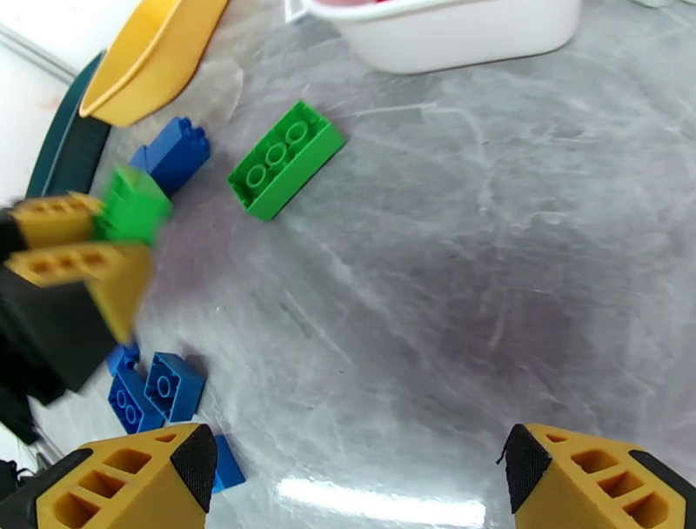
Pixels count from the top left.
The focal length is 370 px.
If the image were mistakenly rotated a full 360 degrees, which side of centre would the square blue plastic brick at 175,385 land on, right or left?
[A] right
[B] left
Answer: B
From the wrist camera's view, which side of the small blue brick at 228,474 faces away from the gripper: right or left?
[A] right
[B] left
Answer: B
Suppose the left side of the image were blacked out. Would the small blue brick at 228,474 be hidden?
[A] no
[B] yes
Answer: B
